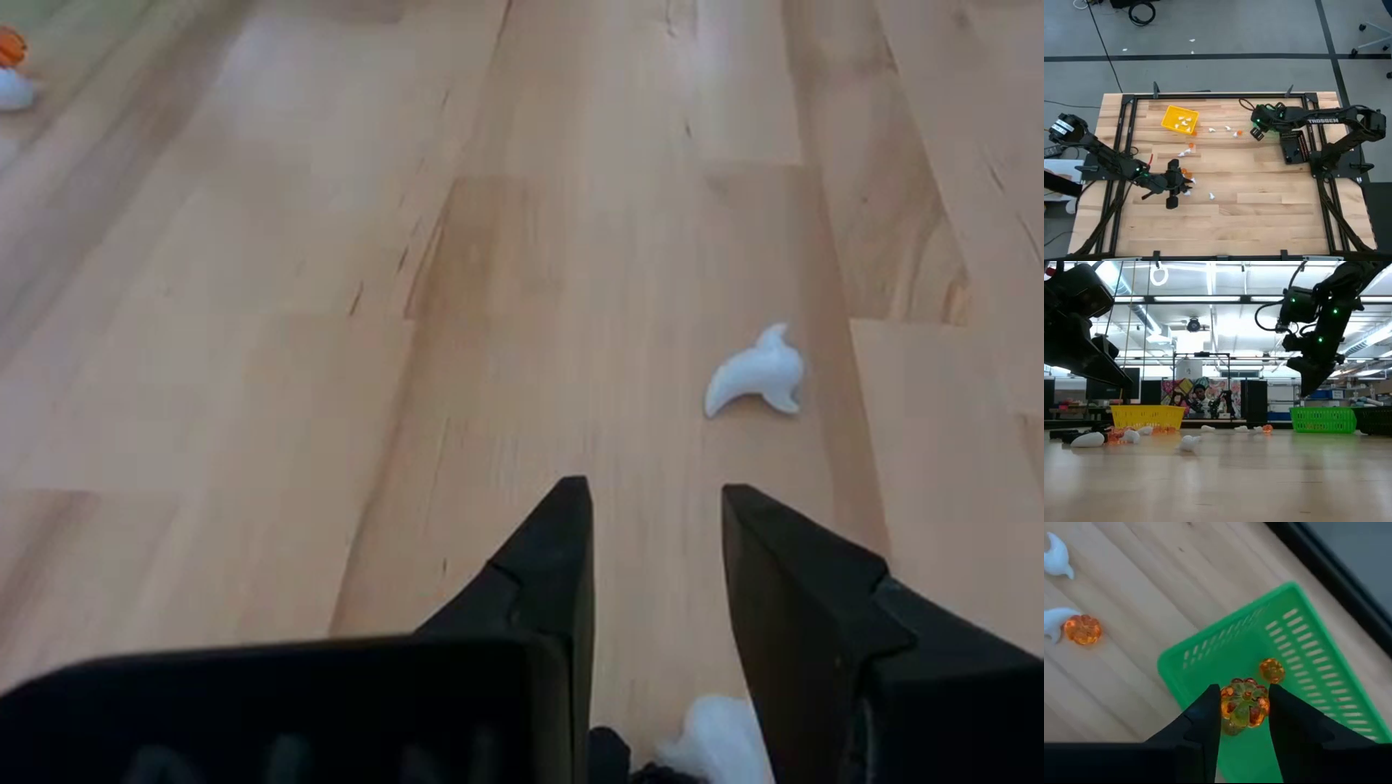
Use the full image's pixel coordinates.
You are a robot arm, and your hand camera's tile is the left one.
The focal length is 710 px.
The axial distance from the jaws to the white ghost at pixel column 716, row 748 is 17mm.
